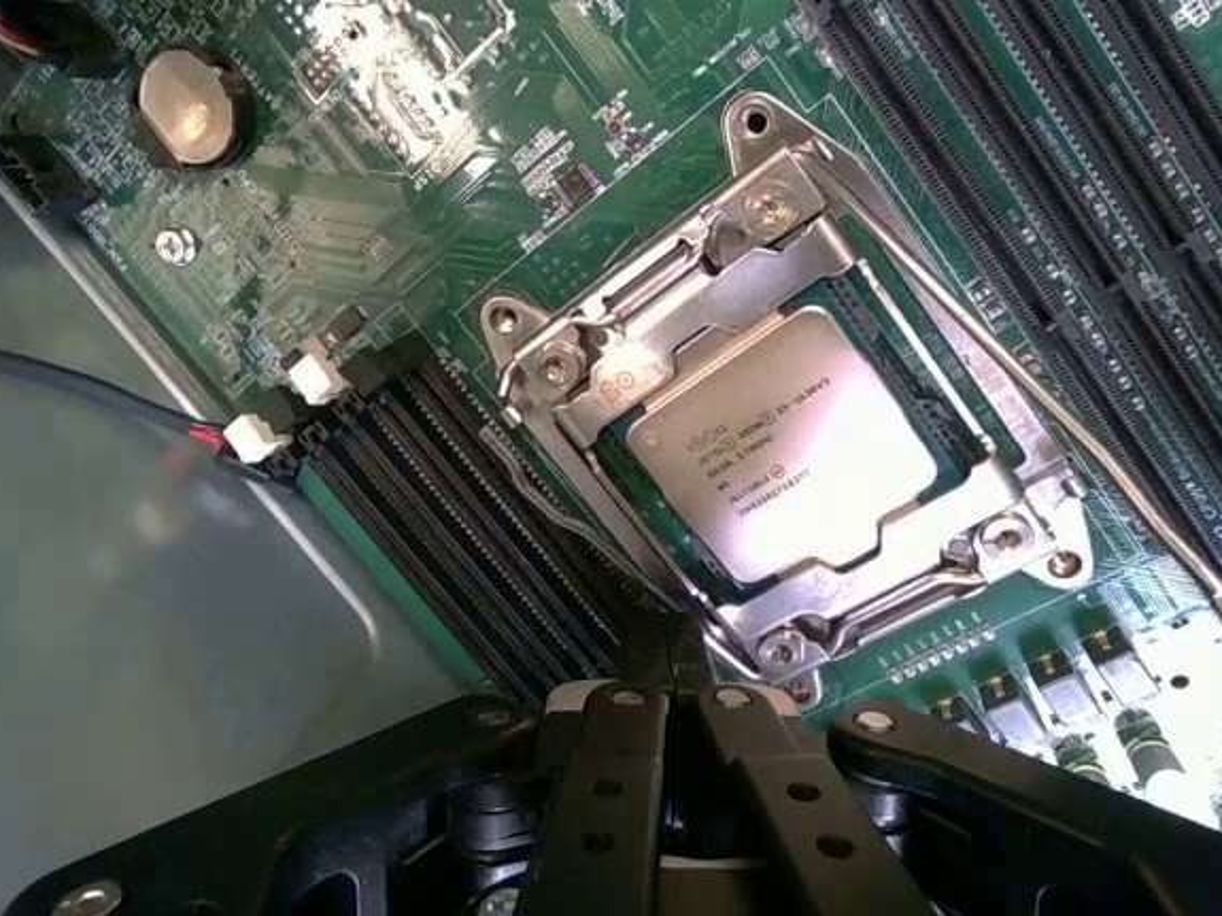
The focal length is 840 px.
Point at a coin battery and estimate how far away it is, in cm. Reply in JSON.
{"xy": [190, 107], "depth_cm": 15.2}
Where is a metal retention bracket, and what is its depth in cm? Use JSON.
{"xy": [768, 217], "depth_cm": 13.4}
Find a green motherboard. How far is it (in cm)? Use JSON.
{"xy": [345, 217], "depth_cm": 15.8}
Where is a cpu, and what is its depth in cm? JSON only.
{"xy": [789, 447], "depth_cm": 14.5}
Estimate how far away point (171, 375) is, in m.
0.173
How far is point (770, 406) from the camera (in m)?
0.144
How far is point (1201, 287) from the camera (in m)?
0.126
